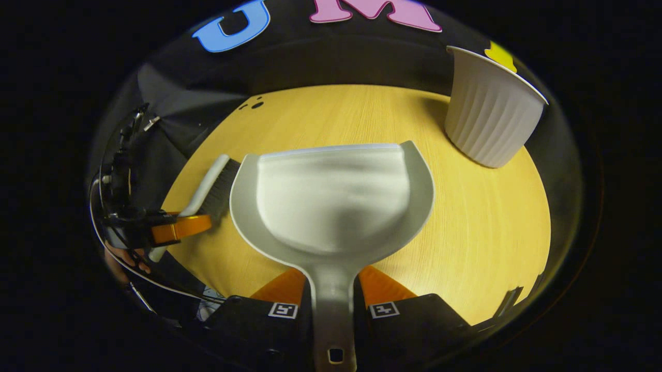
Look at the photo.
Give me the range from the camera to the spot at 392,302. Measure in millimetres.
67 mm
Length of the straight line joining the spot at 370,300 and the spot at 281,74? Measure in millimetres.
682 mm
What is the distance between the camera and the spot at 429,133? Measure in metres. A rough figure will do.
0.28 m
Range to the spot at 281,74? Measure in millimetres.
431 mm
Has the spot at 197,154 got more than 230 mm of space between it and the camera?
Yes
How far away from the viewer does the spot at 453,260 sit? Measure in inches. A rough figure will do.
6 in
